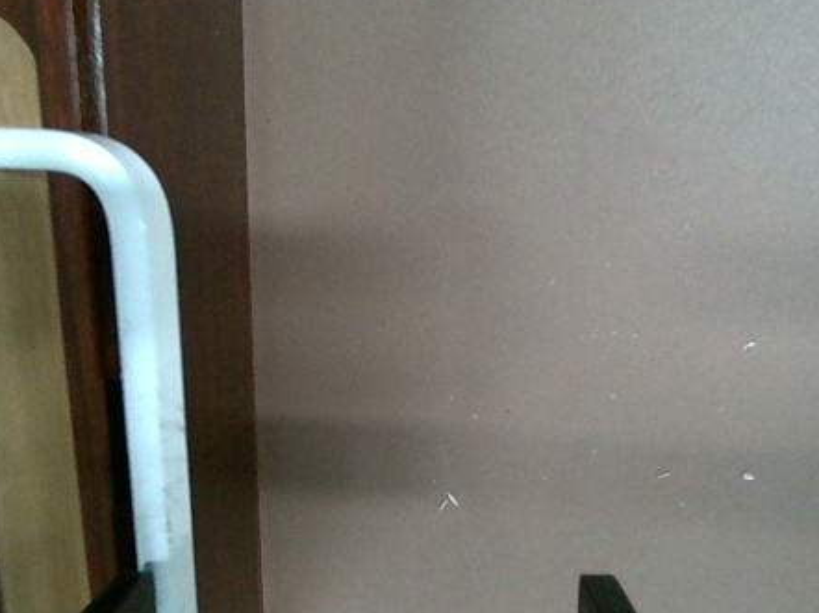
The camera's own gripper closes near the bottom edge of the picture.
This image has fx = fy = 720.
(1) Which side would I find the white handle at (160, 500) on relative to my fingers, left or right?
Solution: left
